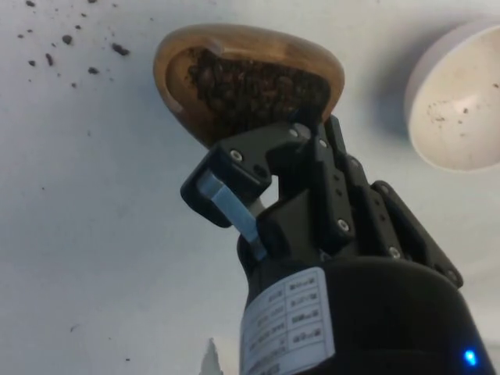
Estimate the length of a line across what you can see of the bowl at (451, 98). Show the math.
True size ~ 10.0 cm
Edges: (452, 31), (452, 169)
Size in the image = 169 - 31 = 138 px
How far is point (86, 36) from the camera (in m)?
0.33
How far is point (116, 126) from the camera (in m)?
0.38
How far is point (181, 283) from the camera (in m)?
0.50
